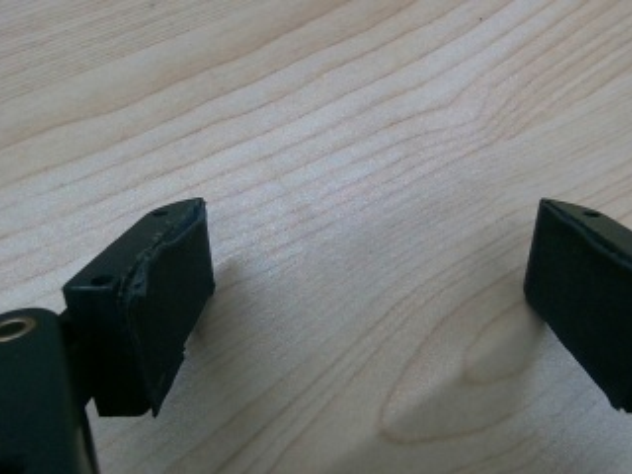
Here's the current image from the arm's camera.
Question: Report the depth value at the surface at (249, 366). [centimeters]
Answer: about 10.3 cm

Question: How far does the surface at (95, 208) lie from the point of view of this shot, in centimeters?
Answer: about 12.2 cm

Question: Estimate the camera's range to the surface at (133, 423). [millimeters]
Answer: about 99 mm

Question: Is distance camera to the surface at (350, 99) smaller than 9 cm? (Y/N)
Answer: N

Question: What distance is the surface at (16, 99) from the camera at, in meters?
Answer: about 0.139 m

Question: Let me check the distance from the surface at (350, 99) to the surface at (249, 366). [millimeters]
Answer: about 85 mm

